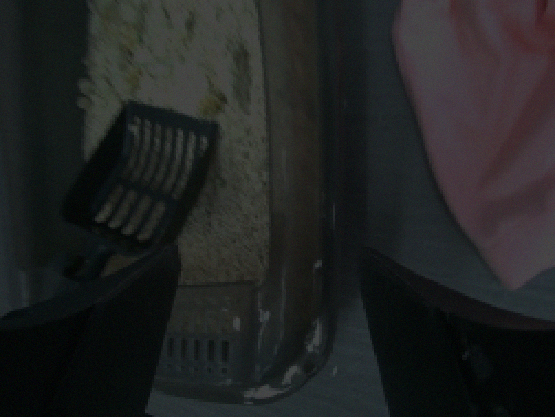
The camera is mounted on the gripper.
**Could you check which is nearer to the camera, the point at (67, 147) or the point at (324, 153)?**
point at (324, 153)

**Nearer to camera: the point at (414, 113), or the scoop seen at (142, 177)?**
point at (414, 113)

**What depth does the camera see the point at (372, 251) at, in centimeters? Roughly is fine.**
13

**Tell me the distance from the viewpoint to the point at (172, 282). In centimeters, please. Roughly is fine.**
14

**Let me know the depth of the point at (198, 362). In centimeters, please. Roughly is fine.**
20

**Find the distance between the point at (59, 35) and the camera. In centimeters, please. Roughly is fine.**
29

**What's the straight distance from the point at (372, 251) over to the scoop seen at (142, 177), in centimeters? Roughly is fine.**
21

